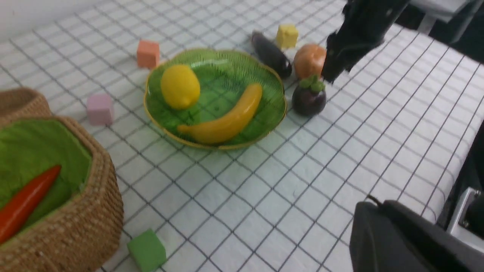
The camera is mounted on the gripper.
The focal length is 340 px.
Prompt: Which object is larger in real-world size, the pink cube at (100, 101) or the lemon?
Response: the lemon

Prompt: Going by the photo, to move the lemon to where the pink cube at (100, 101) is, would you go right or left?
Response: left

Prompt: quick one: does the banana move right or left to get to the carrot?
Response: left

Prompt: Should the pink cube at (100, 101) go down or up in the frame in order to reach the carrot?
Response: down

